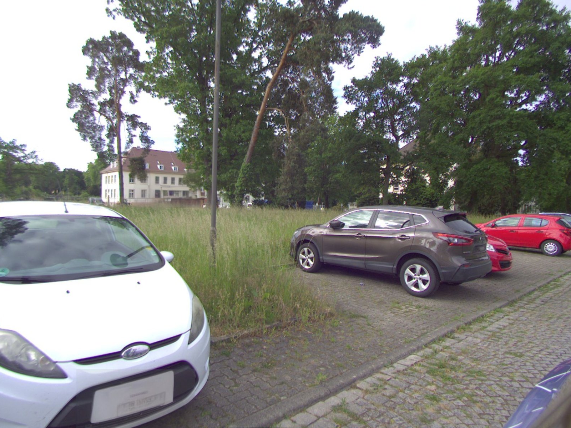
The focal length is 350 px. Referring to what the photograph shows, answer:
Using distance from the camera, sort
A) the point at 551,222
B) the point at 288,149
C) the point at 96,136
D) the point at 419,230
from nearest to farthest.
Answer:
1. the point at 419,230
2. the point at 551,222
3. the point at 288,149
4. the point at 96,136

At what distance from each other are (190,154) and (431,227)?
3098 centimetres

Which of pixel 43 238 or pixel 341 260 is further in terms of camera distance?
pixel 341 260

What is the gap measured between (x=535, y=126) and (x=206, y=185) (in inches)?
1361

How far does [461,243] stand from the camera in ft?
20.5

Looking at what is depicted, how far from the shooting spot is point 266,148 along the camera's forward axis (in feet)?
123

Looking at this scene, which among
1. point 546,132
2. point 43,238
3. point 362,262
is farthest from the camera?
point 546,132

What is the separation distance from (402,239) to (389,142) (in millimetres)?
28554

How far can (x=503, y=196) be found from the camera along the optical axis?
57610 mm

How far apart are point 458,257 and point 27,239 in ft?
20.5

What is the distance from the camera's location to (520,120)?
37188 millimetres

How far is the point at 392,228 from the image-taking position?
7889 mm

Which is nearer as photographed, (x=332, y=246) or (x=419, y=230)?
(x=419, y=230)

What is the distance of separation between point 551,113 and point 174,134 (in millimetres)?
44205

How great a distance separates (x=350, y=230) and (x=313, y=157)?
51.5m

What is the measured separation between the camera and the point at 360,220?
9.17m

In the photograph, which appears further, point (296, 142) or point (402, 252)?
point (296, 142)

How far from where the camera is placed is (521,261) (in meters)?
11.2

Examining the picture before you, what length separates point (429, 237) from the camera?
255 inches

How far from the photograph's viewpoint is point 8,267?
11.3 ft

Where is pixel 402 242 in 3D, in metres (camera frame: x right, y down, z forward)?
(2.16, 0.51, 6.76)

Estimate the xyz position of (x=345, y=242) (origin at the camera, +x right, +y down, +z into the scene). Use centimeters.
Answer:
(128, 58, 764)

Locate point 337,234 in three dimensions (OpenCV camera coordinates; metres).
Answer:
(1.11, 0.43, 7.74)
